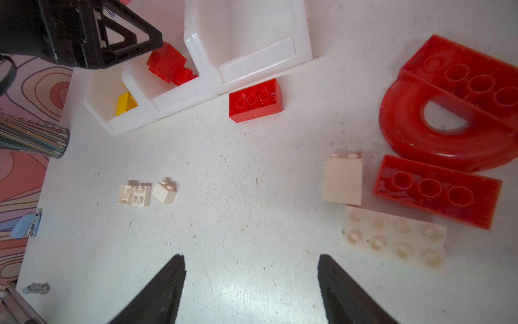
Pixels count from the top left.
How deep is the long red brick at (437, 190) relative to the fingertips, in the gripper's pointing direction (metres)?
0.044
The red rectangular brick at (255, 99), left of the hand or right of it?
right
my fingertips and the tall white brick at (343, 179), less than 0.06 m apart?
no
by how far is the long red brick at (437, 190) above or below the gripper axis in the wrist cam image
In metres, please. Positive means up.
0.011
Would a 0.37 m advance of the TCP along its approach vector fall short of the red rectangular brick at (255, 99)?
no
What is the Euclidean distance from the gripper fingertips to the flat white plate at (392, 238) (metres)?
0.118
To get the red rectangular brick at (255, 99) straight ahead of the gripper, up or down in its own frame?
up
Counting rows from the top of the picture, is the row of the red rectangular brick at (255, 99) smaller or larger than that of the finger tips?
smaller
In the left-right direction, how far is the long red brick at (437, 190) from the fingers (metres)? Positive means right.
0.138
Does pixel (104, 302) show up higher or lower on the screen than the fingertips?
lower
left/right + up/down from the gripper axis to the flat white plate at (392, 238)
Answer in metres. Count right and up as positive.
0.111, -0.023
